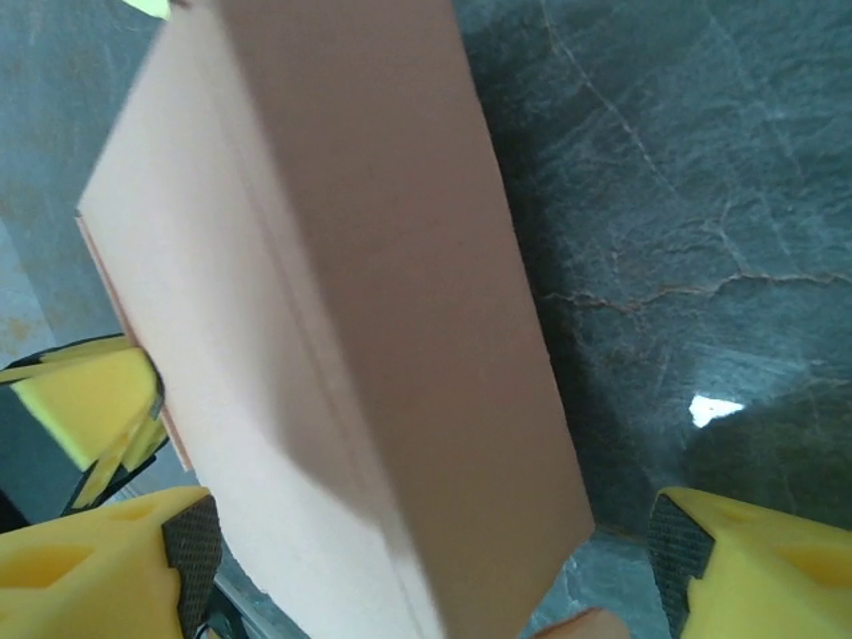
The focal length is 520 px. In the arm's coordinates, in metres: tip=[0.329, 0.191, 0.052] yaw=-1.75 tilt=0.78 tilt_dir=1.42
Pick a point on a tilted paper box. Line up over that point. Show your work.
Tilted paper box: at (346, 306)
Going straight down, the gripper lands at: (433, 510)
Offset right in the picture ≈ -0.005 m
Offset up in the picture ≈ 0.044 m
Picture right, in the arm's axes = (cos(yaw), sin(yaw)) = (cos(-1.75), sin(-1.75)) = (-0.178, -0.984)
Picture up, in the arm's axes = (-sin(yaw), cos(yaw)) = (0.984, -0.178)
Move = offset right × picture right + offset up × picture up = -0.005 × (-0.178, -0.984) + 0.044 × (0.984, -0.178) = (0.044, -0.003) m
Target = tip + move = (0.329, 0.191) + (0.044, -0.003) = (0.373, 0.188) m
Length of the move = √(0.044² + (-0.003)²) = 0.044 m
Lined up before the move (within 0.02 m)? 0.044 ≥ 0.02, so no
